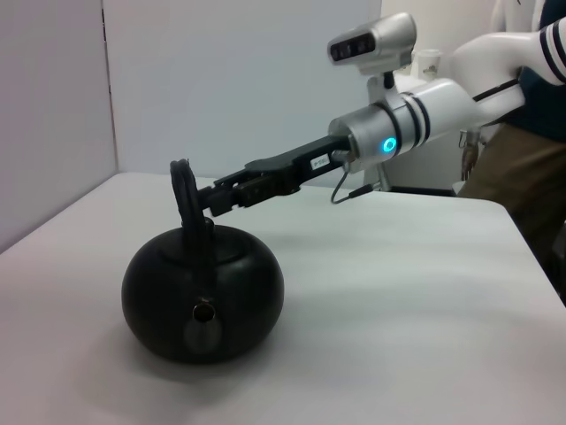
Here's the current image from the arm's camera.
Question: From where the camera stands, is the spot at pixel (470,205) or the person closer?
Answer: The spot at pixel (470,205).

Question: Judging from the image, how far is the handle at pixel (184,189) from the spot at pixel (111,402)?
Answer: 6.3 in.

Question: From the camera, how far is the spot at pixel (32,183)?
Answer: 25.4 in.

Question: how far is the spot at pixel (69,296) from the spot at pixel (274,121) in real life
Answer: 15.9 in.

